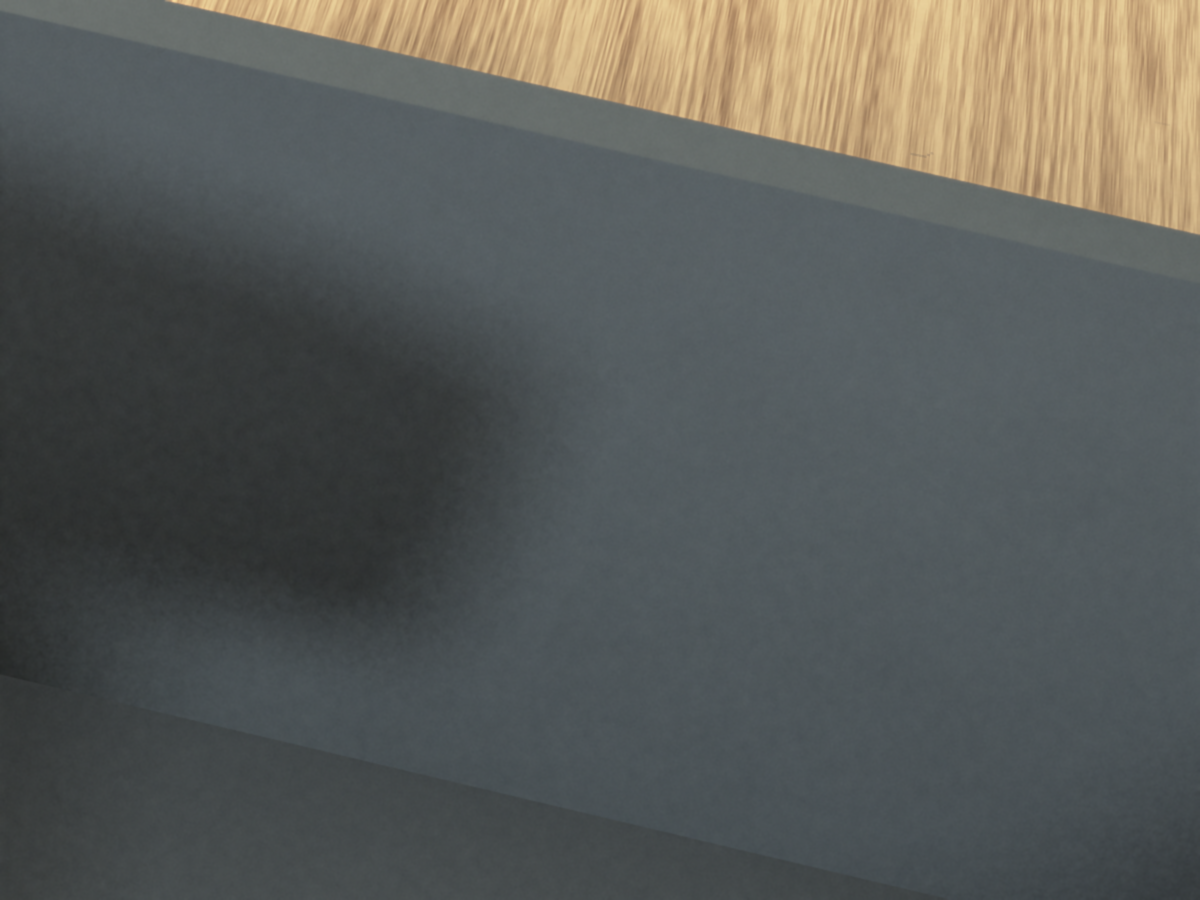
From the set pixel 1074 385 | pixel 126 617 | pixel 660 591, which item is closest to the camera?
pixel 1074 385

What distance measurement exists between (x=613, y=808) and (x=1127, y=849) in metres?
0.09

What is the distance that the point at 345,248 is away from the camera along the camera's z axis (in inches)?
13.05

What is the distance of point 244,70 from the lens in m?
0.31

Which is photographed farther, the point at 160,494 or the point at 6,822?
the point at 6,822

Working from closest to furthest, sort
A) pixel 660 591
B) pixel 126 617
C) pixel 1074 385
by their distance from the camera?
1. pixel 1074 385
2. pixel 660 591
3. pixel 126 617

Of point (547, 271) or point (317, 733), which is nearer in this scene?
point (547, 271)

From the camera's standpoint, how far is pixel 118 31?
0.31 meters

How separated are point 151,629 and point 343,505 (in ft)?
0.20

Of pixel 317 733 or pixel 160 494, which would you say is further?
pixel 317 733

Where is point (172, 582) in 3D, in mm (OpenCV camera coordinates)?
(-71, 22, 406)

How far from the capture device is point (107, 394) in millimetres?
369

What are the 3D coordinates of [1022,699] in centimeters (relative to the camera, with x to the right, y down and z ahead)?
(6.6, 3.9, 38.3)

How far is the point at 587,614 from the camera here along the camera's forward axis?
389mm

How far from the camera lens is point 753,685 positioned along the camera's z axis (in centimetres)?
39.5

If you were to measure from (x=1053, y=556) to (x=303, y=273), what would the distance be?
11.5 centimetres

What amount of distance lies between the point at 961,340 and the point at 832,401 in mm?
23

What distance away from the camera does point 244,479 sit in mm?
379

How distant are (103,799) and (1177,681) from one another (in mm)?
187

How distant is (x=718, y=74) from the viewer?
561 mm

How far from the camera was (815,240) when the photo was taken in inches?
12.28

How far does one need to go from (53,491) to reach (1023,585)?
0.508ft

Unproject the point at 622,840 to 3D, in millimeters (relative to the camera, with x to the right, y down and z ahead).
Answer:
(4, 70, 436)
